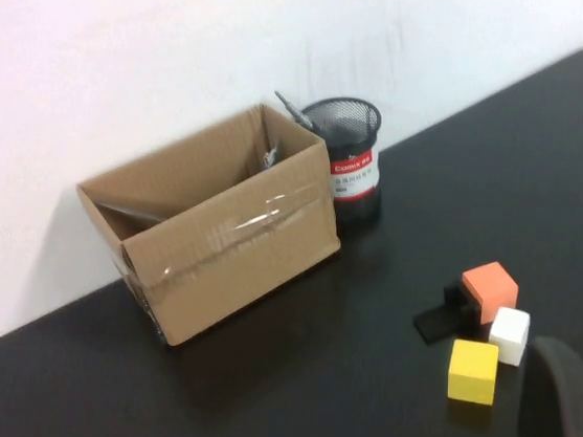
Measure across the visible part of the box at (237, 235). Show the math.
True size: about 18.5 cm
Opposite edges: (183, 138), (268, 291)
Apparent size = sqrt((268 - 183)^2 + (291 - 138)^2) = 175 px
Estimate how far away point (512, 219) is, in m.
0.664
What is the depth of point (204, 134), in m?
0.677
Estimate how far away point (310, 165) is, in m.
0.610
